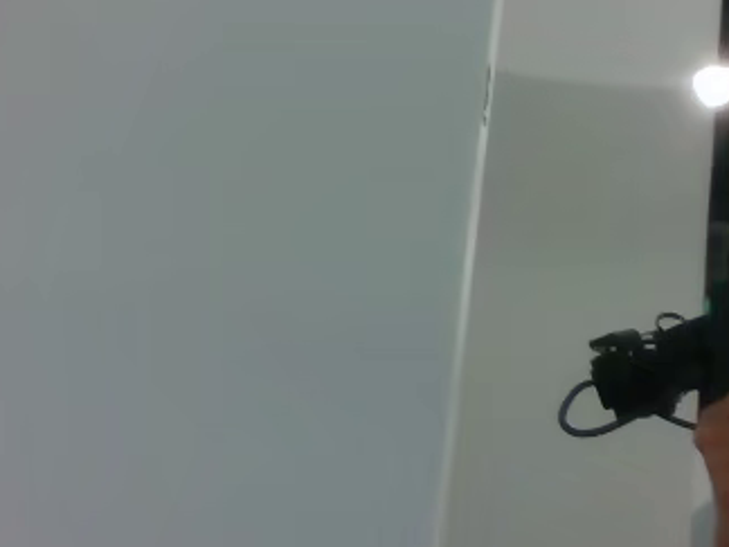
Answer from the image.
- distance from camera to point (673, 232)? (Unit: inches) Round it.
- 82 in
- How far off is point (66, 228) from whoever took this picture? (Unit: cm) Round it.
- 92 cm
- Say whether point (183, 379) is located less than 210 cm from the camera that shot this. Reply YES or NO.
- YES
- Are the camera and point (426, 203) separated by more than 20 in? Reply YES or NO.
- YES
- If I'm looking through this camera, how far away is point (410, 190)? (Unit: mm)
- 923 mm
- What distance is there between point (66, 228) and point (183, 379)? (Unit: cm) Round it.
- 14 cm
